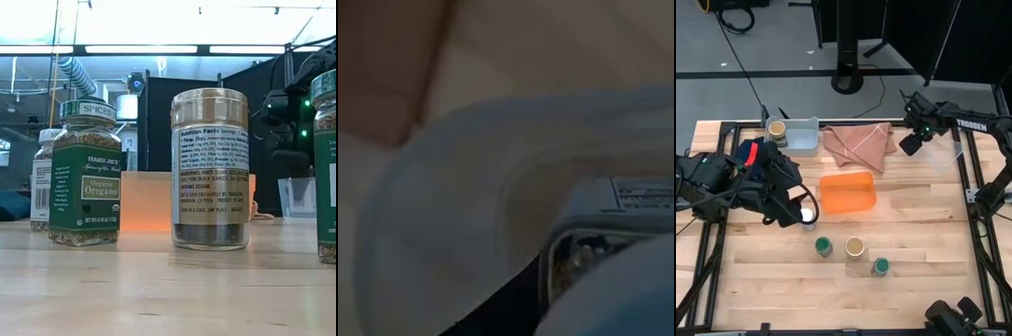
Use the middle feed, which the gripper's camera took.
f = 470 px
distance from camera to the surface at (499, 297)	0.083 meters
the surface at (615, 103) z-depth	0.143 meters
Euclidean the surface at (612, 232)–the surface at (575, 66)	0.082 meters
nearer the camera, the surface at (621, 219) or the surface at (578, 15)	the surface at (621, 219)
depth to the surface at (612, 232)	0.073 meters
the surface at (555, 38) camera range	0.144 meters
the surface at (575, 66) camera distance	0.144 meters
